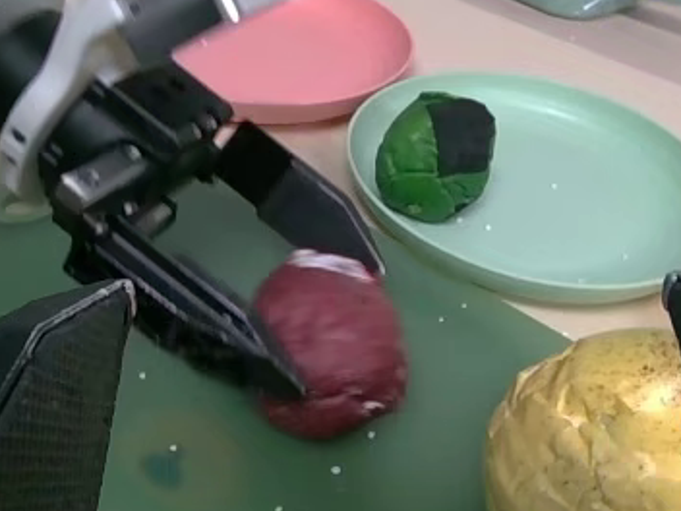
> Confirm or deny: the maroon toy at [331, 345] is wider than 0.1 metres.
No
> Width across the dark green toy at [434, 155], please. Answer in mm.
About 53 millimetres
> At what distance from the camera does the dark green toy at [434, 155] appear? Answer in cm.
About 34.4 centimetres
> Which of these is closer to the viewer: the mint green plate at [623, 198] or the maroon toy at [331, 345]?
The maroon toy
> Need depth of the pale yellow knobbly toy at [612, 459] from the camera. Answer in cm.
About 18.8 centimetres
